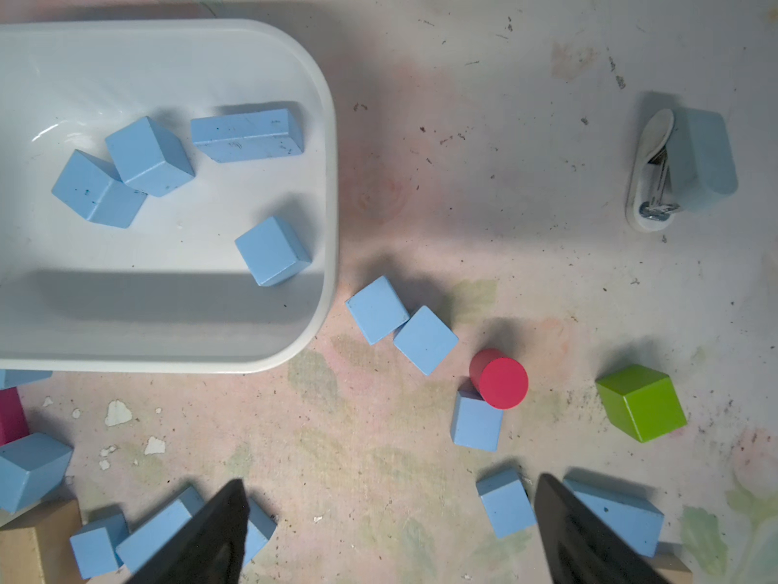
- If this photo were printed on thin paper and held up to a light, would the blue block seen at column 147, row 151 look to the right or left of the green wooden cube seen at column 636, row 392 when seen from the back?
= right
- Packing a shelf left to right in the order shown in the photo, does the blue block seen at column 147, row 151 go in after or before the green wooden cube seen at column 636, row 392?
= before
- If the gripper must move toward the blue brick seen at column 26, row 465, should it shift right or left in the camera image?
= left
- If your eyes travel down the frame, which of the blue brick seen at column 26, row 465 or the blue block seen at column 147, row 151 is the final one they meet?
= the blue brick
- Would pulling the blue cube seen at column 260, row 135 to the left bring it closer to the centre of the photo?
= no
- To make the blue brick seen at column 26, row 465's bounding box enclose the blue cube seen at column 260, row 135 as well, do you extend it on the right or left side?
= right
